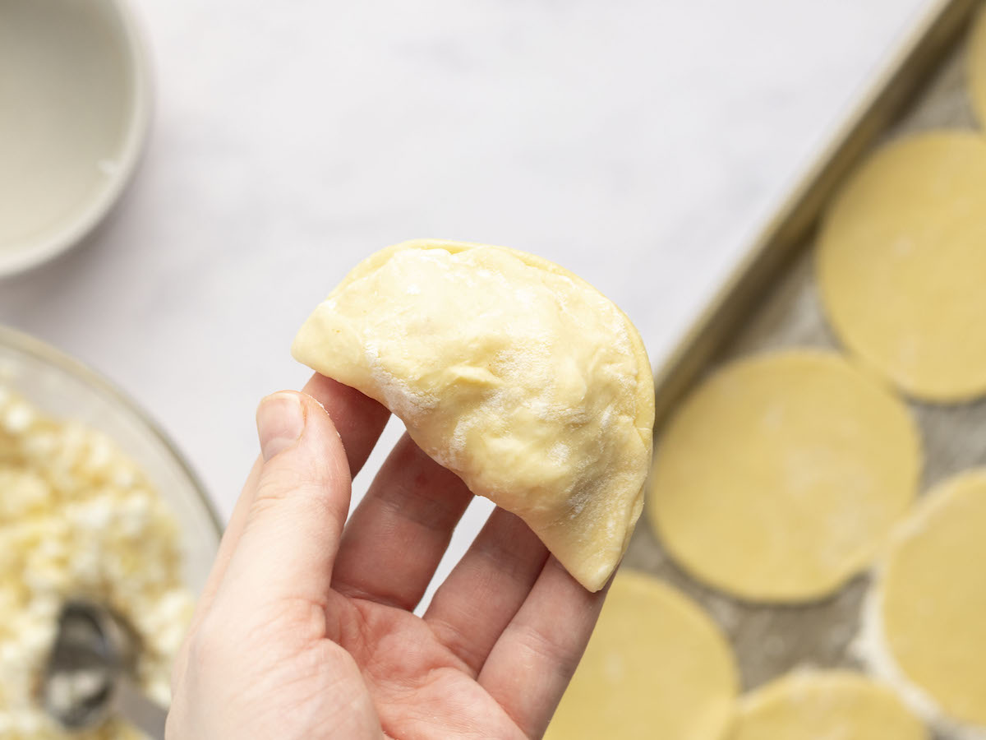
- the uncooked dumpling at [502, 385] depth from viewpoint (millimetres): 301
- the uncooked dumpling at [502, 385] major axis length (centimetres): 8.3
